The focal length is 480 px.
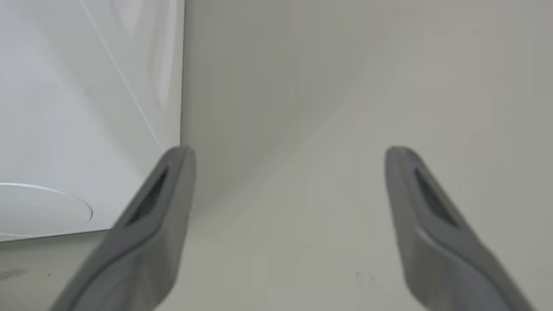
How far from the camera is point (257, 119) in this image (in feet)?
1.81

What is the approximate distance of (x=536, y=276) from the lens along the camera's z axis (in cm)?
42.6

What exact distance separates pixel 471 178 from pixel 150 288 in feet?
1.48

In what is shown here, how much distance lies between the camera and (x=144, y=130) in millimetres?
409

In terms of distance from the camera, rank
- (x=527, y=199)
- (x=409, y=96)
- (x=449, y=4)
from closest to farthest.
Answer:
(x=527, y=199)
(x=409, y=96)
(x=449, y=4)

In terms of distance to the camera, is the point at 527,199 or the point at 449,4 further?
the point at 449,4

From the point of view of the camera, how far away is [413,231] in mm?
90

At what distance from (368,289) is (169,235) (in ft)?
1.24

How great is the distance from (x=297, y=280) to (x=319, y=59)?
274 mm

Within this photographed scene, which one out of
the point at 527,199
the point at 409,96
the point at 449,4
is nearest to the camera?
the point at 527,199

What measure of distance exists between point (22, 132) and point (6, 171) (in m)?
0.06

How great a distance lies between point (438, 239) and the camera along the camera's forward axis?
0.09 m

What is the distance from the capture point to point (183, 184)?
10.3 centimetres

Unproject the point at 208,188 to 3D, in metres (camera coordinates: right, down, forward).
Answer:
(-0.072, 0.034, 0.511)

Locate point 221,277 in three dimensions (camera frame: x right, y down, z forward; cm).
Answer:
(-5.2, 11.4, 46.0)

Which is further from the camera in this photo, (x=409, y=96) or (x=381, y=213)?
(x=409, y=96)

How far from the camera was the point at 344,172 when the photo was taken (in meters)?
0.50

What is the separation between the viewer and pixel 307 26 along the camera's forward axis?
0.62 metres

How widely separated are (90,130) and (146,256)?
258 mm

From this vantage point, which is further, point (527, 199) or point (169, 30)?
point (169, 30)

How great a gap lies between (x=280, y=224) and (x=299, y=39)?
0.25 m

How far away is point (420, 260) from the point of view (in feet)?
0.29

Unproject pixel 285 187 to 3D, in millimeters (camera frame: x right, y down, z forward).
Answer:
(9, 32, 502)
